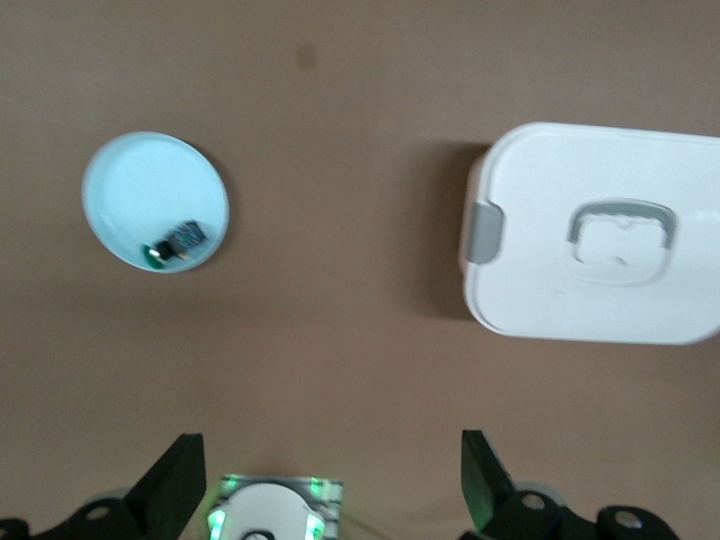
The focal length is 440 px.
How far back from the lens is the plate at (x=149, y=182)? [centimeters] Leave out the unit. 58.5
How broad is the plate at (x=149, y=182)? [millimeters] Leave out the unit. 193
